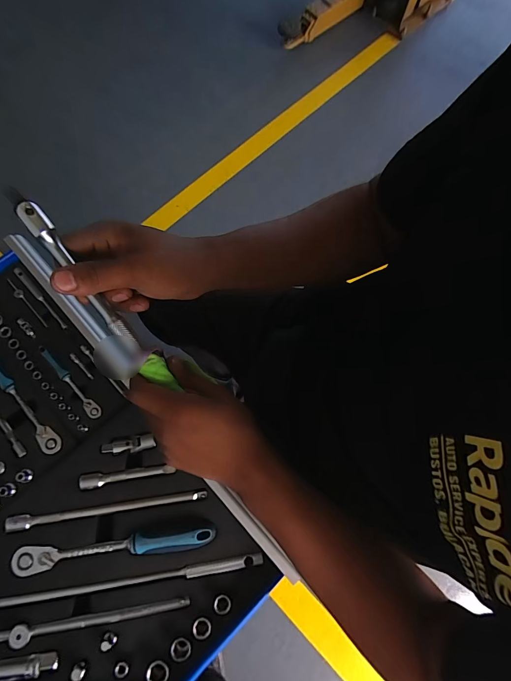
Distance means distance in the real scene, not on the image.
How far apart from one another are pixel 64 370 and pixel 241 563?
348mm

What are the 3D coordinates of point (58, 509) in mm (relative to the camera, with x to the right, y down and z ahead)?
(-251, 215, 419)

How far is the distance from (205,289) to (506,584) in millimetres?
293

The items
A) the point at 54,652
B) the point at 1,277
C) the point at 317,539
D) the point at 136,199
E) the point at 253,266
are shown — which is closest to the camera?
the point at 317,539

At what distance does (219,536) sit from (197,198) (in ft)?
5.035

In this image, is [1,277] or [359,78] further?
[359,78]

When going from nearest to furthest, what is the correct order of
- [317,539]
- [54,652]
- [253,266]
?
[317,539] < [253,266] < [54,652]

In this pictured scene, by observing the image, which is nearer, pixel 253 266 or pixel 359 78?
pixel 253 266

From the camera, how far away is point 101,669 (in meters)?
0.372

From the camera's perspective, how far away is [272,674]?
111.4cm

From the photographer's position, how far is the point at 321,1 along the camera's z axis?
1.679m

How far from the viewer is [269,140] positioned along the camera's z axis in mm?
1630

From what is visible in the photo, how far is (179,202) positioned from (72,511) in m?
1.468

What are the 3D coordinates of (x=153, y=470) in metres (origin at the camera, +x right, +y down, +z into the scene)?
(-0.135, 0.172, 0.437)

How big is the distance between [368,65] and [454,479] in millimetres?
2317

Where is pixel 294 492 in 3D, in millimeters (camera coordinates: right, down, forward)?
(36, 140, 303)

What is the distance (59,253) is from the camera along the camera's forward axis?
0.254 meters

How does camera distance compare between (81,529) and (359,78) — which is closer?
(81,529)

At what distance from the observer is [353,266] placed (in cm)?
36.6

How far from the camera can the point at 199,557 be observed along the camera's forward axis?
40.9 cm

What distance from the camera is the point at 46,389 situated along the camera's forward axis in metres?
0.451

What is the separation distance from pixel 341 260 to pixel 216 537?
370mm

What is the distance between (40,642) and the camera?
37.9cm
